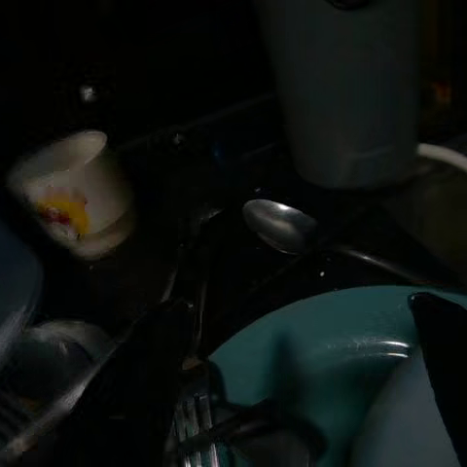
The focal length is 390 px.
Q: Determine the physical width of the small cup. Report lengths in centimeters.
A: 7.3
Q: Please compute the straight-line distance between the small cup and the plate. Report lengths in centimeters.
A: 22.7
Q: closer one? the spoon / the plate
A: plate
